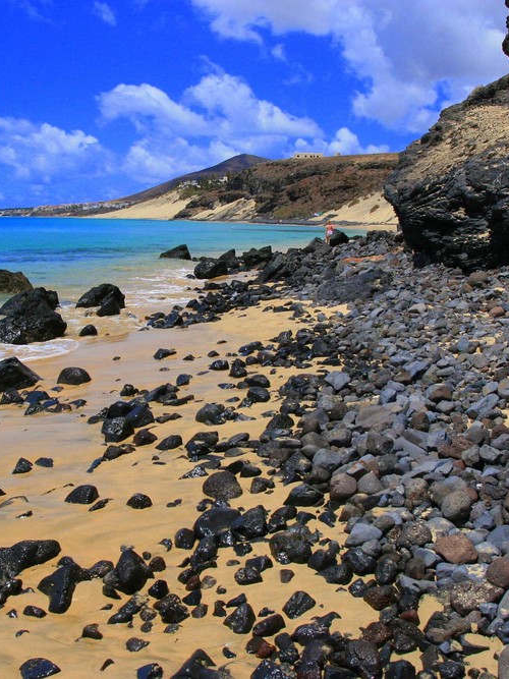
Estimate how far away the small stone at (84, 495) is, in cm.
525.2
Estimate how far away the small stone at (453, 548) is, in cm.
362.3
